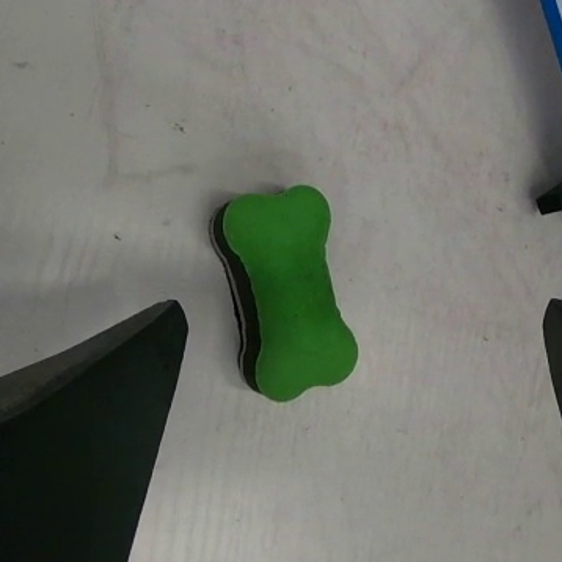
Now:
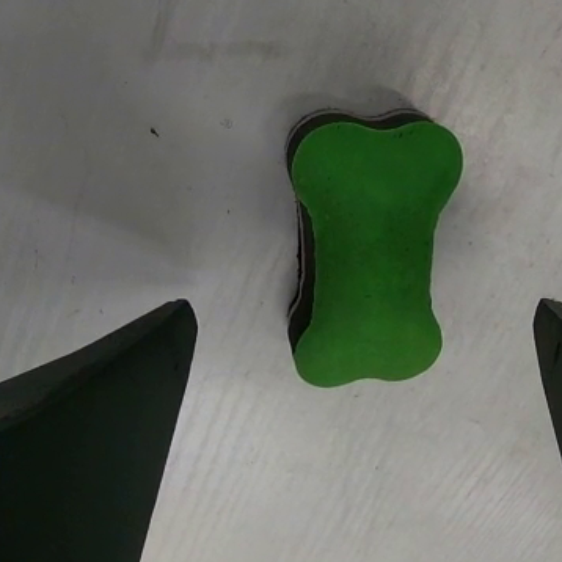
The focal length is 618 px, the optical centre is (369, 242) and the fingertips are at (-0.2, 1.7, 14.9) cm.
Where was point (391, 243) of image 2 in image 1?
[300, 270]
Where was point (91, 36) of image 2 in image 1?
[67, 178]
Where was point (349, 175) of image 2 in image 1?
[261, 225]
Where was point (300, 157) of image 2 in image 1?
[227, 221]
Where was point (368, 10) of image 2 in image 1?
[242, 135]
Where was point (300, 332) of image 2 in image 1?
[255, 357]
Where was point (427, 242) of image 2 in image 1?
[323, 265]
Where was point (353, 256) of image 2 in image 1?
[278, 285]
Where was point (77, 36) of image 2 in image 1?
[57, 179]
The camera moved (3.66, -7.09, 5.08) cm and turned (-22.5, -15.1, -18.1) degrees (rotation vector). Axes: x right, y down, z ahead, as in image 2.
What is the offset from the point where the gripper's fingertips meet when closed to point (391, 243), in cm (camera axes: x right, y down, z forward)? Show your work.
Same point in image 1: (300, 270)
Lens distortion: small
Without the rotation = (300, 270) rotated by (22.5, 15.1, 18.1) degrees = (499, 22)
Parallax in y = 22 − 243 = -221 px
Pixels from centre = 22 − 242 = -220 px
Depth = (focal length × move down − pixels from centre × move ahead) / parallax = (618 × (-7.09) − (-220) × 5.08) / (-221) = (-4381.62 − (-1117.6)) / (-221) = -3264.02 / (-221) = 14.8 cm
Right of the camera = (x − centre x) × depth / focal length = (391 − 369) × 14.8 / 618 = 0.5 cm
Down from the camera = (y − centre y) × depth / focal length = (243 − 242) × 14.8 / 618 = 0.0 cm
From the fingertips = (right, down, depth) − fingertips = (0.5, 0.0, 14.8) − (-0.2, 1.7, 14.9) = (0.7, -1.7, -0.1) cm
Is that point where the fingertips would close? maybe
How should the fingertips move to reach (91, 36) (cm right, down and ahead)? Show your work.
Same point in image 1: (67, 178)
Lens distortion: small
Without the rotation = (67, 178) rotated by (22.5, 15.1, 18.1) degrees = (295, -147)
Parallax in x = 295 − 91 = 204 px
Pixels from centre = 295 − 369 = -74 px
Depth = (focal length × move right − pixels from centre × move ahead) / parallax = (618 × 3.66 − (-74) × 5.08) / 204 = (2261.88 − (-375.92)) / 204 = 2637.8 / 204 = 12.9 cm
Right of the camera = (x − centre x) × depth / focal length = (91 − 369) × 12.9 / 618 = -5.8 cm
Down from the camera = (y − centre y) × depth / focal length = (36 − 242) × 12.9 / 618 = -4.3 cm
From the fingertips = (right, down, depth) − fingertips = (-5.8, -4.3, 12.9) − (-0.2, 1.7, 14.9) = (-5.6, -6.0, -2.0) cm
Is that point where the fingertips would close? no
